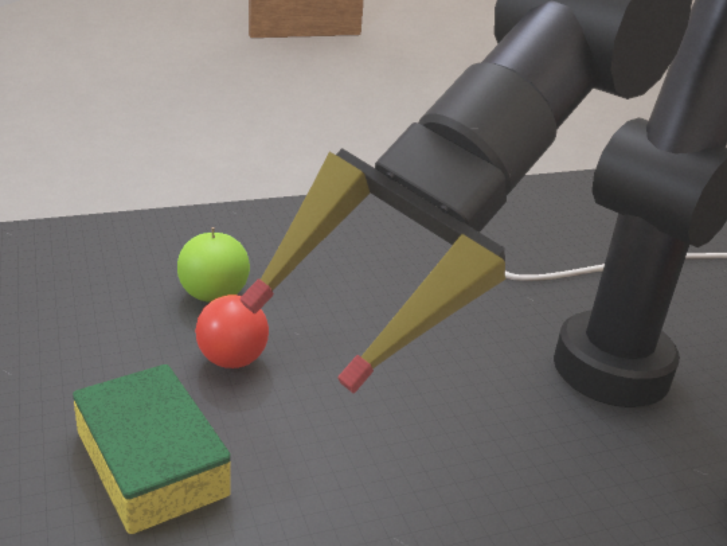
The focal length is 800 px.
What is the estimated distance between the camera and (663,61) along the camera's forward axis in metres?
0.435

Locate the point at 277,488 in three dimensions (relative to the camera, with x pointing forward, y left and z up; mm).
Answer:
(522, 57, -141)

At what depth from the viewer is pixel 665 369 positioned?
619 mm

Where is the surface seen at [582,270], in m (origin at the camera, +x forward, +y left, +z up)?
(0.798, -0.215, 0.002)

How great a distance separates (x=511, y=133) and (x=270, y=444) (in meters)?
0.287

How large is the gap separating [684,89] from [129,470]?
1.410 feet

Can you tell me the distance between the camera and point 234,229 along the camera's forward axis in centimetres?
82.3

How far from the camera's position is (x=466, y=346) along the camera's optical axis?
26.76 inches

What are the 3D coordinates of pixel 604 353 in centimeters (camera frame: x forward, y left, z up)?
(62.8, -18.5, -6.2)

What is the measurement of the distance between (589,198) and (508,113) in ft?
1.999

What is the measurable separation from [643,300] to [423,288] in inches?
11.31

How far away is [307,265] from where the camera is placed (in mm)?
772

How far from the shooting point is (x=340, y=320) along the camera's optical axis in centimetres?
69.6

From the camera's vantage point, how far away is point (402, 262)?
0.792m

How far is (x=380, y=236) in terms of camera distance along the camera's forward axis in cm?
83.7

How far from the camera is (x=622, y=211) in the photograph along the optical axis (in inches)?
22.91

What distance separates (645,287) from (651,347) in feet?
0.195

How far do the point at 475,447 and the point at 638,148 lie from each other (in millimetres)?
237
